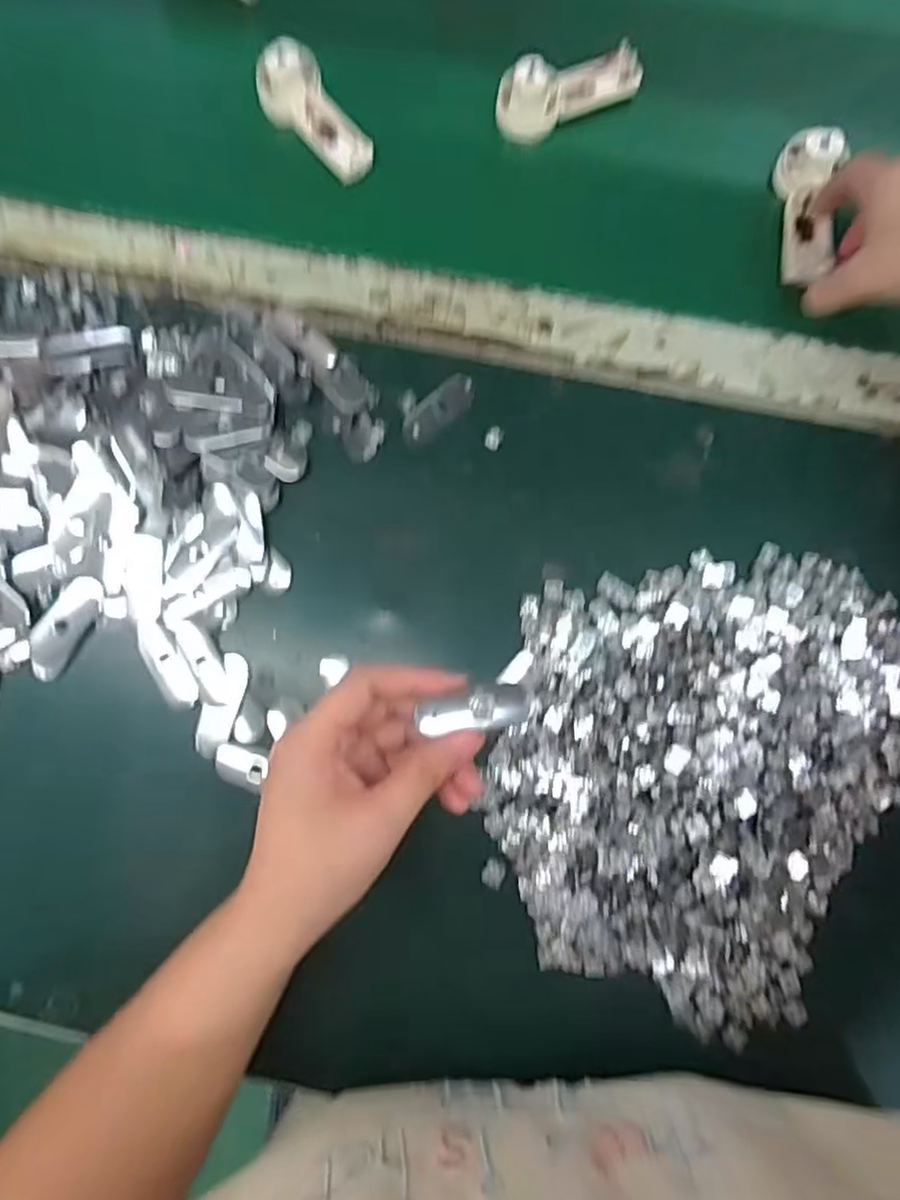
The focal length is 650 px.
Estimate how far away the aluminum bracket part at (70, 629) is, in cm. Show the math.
Opposite edges: (98, 581), (32, 673)
Physical size: about 6.3 cm
Apparent size = sqrt((98 - 32)^2 + (673 - 581)^2) = 113 px
Distance from the camera = focal length * physical size / apparent size = 650 * 6.3 / 113 = 36.2 cm
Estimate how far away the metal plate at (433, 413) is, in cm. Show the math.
Opposite edges: (402, 435), (473, 384)
Physical size: about 5.1 cm
Apparent size = sqrt((473 - 402)^2 + (435 - 384)^2) = 87 px
Distance from the camera = focal length * physical size / apparent size = 650 * 5.1 / 87 = 38.1 cm
